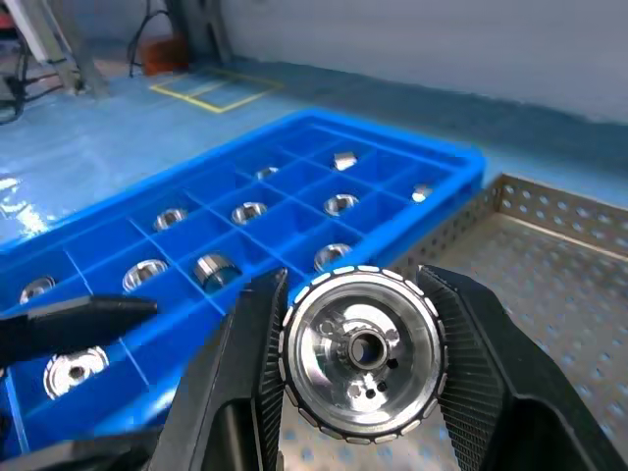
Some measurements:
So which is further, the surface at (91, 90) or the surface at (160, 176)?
the surface at (91, 90)
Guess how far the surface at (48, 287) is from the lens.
about 31.7 centimetres
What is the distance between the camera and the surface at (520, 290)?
about 29.4 centimetres
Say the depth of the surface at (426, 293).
about 9.5 centimetres
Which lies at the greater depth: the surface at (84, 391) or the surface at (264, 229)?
the surface at (264, 229)
